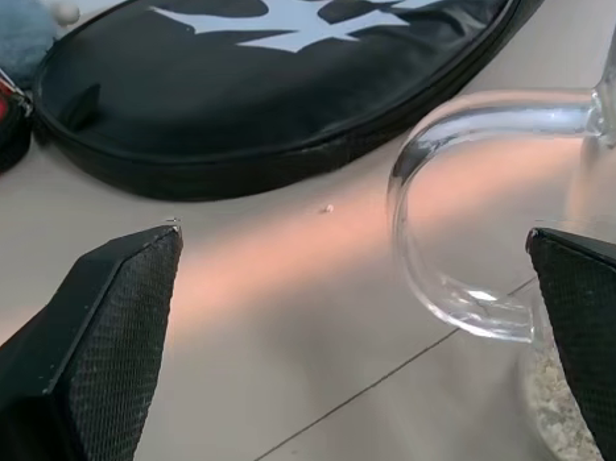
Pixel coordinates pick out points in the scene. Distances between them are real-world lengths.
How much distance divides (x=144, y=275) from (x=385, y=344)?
9.8 centimetres

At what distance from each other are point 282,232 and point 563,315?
127 millimetres

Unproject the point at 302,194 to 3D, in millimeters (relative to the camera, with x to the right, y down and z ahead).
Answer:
(-2, -15, 220)

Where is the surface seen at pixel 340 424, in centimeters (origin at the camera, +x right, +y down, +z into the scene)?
(0.9, 5.4, 14.7)

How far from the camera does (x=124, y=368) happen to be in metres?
0.073

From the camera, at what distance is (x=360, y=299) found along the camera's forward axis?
0.579 feet

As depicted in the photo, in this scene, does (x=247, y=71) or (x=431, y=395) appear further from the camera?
(x=247, y=71)

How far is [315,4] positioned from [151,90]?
114 millimetres

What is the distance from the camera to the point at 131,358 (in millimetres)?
76

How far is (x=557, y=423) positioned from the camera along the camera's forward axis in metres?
0.140

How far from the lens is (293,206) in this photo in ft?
0.706

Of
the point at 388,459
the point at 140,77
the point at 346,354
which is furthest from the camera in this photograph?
the point at 140,77

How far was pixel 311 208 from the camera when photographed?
213mm

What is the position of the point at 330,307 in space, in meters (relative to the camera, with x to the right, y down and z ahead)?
(0.008, 0.025, 0.175)

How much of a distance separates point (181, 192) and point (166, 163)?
0.014 meters

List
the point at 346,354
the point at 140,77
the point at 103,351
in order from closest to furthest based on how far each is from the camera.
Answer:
the point at 103,351 < the point at 346,354 < the point at 140,77

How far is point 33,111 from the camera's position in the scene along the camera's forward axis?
0.850 ft

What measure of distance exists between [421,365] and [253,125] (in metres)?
0.119

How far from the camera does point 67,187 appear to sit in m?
0.239

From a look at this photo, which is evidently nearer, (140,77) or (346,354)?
(346,354)

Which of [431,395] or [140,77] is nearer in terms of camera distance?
[431,395]

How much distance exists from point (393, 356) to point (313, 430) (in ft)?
0.107

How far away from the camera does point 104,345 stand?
0.219 ft
